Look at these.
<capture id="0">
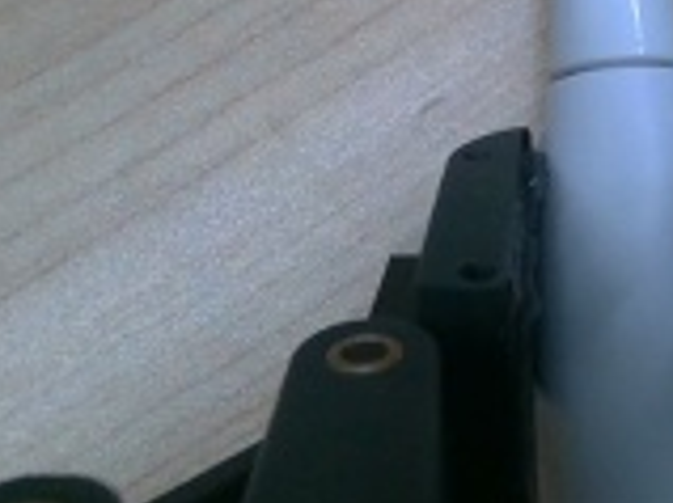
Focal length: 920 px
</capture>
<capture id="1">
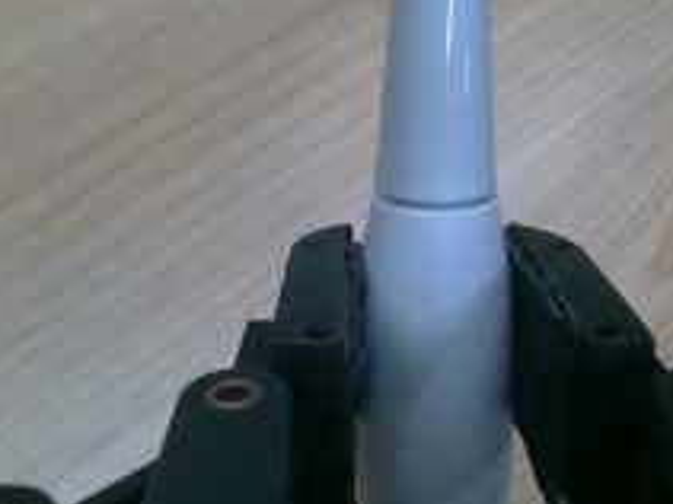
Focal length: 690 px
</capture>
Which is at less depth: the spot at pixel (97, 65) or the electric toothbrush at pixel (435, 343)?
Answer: the electric toothbrush at pixel (435, 343)
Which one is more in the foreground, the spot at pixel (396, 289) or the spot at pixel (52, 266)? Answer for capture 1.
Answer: the spot at pixel (396, 289)
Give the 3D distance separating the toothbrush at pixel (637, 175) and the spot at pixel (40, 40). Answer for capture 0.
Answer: 7.5cm
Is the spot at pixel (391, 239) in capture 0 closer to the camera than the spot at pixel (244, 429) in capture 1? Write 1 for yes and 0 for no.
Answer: 0
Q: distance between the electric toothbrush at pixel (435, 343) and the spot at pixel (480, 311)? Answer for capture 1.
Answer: 0.7cm
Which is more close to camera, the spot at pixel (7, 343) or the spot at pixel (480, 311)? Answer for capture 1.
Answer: the spot at pixel (480, 311)
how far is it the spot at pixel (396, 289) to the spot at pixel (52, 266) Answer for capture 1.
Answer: 13.3cm
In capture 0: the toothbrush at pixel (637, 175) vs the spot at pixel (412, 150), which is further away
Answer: the spot at pixel (412, 150)
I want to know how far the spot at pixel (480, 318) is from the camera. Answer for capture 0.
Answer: 7.2cm
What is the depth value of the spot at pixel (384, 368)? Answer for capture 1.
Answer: 9.4cm
